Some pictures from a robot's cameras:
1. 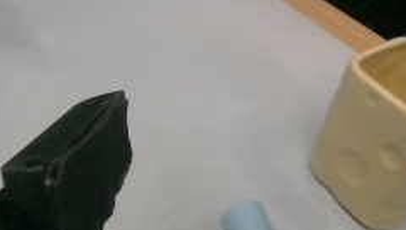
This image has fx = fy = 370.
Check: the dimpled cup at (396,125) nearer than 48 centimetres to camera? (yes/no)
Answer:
Yes.
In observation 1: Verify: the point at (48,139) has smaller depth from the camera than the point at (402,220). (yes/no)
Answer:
Yes.
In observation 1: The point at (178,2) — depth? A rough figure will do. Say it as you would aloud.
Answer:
Forty-eight centimetres.
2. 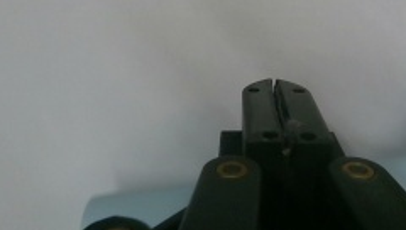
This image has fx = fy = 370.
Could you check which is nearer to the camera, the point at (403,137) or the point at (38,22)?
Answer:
The point at (403,137).
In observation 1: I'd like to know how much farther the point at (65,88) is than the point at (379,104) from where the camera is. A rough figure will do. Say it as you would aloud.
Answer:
Fourteen centimetres.
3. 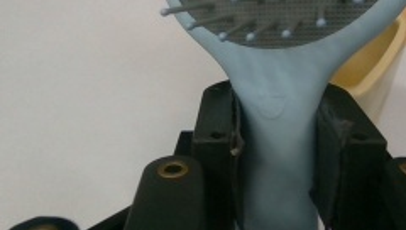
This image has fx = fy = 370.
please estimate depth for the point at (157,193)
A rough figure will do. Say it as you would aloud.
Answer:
Six centimetres.
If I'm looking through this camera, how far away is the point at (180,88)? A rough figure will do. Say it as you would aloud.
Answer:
Thirty-five centimetres.
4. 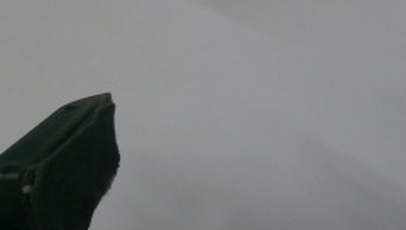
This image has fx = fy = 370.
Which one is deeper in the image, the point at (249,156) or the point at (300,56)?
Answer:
The point at (300,56).
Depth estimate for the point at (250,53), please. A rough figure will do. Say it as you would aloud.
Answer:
Twenty-two centimetres.
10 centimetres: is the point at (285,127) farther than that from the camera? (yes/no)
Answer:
Yes.
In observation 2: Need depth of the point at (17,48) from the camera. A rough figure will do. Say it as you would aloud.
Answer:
Fourteen centimetres.
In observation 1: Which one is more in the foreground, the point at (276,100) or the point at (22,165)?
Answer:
The point at (22,165).
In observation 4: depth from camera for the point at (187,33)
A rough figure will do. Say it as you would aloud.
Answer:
Twenty-three centimetres.
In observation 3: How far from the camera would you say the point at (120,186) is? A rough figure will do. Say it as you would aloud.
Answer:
Twenty-nine centimetres.
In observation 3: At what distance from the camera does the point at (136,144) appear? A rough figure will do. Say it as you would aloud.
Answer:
Thirty-two centimetres.
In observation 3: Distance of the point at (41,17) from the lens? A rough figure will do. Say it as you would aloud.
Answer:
Forty-five centimetres.
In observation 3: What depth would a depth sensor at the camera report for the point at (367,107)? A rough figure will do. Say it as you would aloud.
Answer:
Twenty centimetres.
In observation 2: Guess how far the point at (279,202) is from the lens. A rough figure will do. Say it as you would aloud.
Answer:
Eight centimetres.
